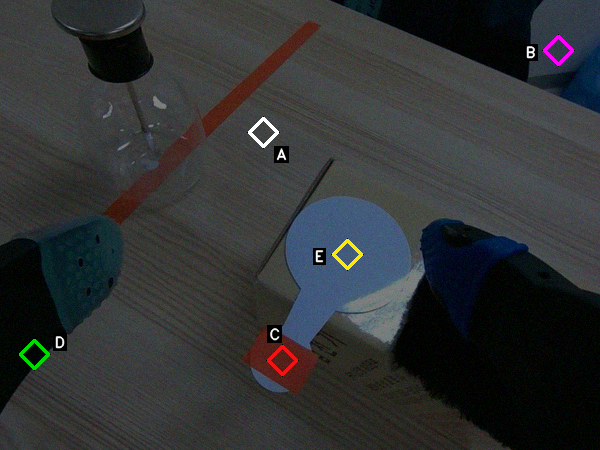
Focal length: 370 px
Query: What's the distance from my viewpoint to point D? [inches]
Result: 3
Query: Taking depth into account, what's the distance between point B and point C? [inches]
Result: 67
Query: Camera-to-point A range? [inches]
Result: 15
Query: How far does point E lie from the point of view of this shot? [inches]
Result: 8
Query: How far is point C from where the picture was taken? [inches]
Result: 7
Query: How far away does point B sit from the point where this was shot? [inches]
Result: 54
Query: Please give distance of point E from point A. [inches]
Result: 9
